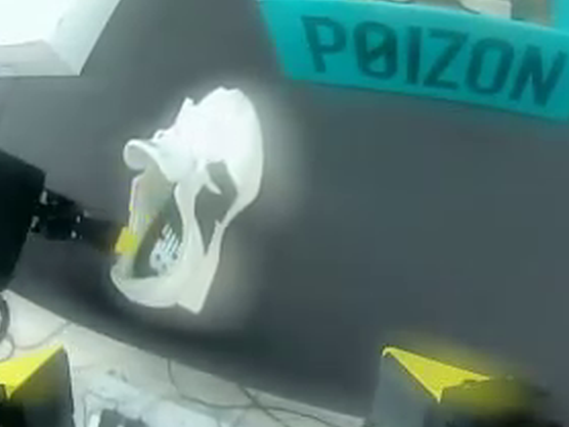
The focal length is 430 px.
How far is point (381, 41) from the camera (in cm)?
44.4
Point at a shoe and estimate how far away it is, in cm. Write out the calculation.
Pixel: (199, 164)
Edge pixels: (177, 305), (200, 100)
Apparent size = sqrt((200 - 177)^2 + (305 - 100)^2) = 206 px
True size ≈ 24.7 cm
Depth = focal length * true size / apparent size = 430 * 24.7 / 206 = 51.6 cm
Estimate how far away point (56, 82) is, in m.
0.741
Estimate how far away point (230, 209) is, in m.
0.512
